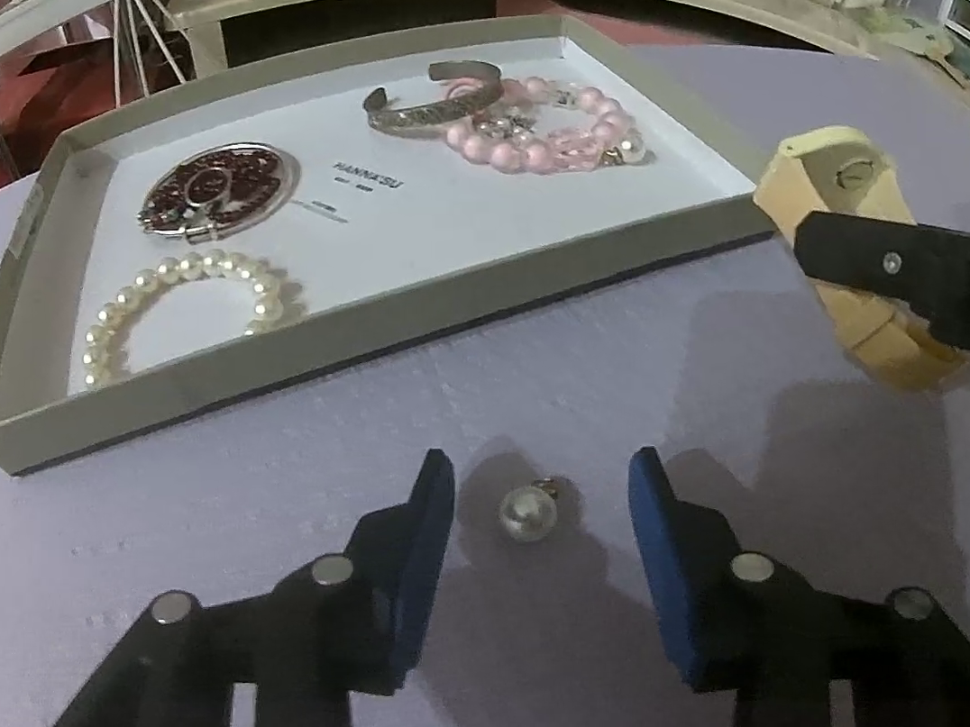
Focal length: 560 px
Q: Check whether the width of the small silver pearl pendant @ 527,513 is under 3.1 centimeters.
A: Yes
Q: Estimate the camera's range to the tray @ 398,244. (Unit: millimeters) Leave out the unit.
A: 186
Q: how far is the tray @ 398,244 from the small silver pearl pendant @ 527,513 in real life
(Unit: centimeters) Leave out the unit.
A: 10.6
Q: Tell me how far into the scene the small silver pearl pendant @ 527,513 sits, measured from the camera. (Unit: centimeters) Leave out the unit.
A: 12.4
